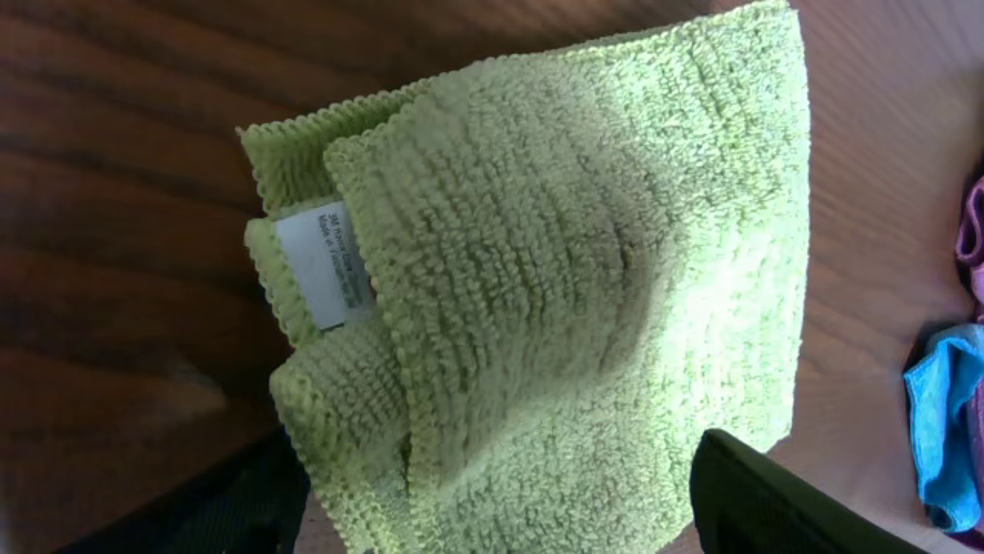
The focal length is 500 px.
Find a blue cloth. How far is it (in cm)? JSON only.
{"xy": [944, 376], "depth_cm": 37.1}
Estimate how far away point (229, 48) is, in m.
0.09
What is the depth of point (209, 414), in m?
0.10
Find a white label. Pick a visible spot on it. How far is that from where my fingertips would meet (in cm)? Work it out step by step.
Where the fingertips would meet: pixel (491, 454), depth ≈ 9.5 cm
White label: pixel (315, 231), depth ≈ 8.8 cm
Ahead = object depth − fingertip depth = 8.8 − 9.5 = -0.7 cm
Right of the fingertips ≈ -3.1 cm
Down from the fingertips ≈ -4.2 cm
Total distance = √(ahead² + right² + down²) = √((-0.7)² + (-3.1)² + (-4.2)²) = 5.3 cm
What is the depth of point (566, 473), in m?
0.12
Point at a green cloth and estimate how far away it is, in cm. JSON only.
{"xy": [569, 183], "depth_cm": 9.5}
